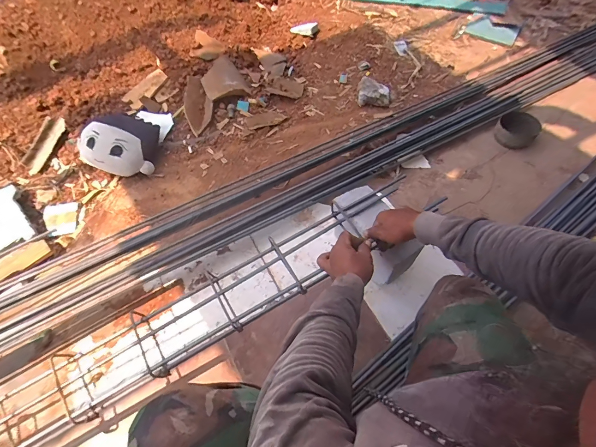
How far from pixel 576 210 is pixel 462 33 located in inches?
41.03

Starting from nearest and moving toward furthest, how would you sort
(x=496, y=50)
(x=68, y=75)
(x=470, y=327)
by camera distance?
1. (x=470, y=327)
2. (x=68, y=75)
3. (x=496, y=50)

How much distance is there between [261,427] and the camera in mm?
284

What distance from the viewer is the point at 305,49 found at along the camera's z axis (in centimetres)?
143.9

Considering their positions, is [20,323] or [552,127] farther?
[552,127]

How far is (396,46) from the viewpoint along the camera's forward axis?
4.721 ft

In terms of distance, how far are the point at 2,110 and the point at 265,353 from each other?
1.461 meters

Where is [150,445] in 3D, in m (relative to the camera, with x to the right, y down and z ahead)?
(-0.149, 0.224, 0.307)

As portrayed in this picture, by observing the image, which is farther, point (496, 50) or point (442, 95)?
point (496, 50)

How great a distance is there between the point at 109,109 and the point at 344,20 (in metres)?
1.168

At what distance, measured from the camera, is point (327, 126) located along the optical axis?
1253 mm

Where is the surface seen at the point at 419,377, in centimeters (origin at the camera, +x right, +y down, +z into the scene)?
(20.6, 26.0, 51.6)

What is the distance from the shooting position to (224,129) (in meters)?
1.241

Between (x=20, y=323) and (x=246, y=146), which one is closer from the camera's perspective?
(x=20, y=323)

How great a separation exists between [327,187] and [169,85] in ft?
2.763

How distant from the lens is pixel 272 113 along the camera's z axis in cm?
125.5

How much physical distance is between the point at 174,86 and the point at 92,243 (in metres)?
0.731

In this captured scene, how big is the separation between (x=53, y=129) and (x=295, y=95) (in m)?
0.976

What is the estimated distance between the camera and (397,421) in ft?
0.830

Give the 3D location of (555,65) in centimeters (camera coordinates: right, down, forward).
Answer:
(133.7, -81.9, 158.2)

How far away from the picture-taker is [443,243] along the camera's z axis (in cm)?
55.8

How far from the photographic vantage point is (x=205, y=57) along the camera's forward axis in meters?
1.331

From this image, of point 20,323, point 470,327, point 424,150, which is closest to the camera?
point 470,327
